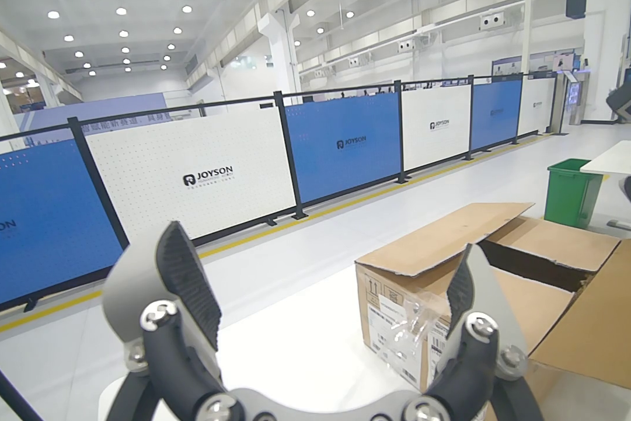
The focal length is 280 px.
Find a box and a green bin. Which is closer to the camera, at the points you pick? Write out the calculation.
Box: at (598, 306), depth: about 25.2 cm
Green bin: at (572, 191), depth: about 169.8 cm
Comparison: 25.2 < 169.8
Closer: box
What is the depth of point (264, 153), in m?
2.402
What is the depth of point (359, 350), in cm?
46.5
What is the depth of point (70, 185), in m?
1.775
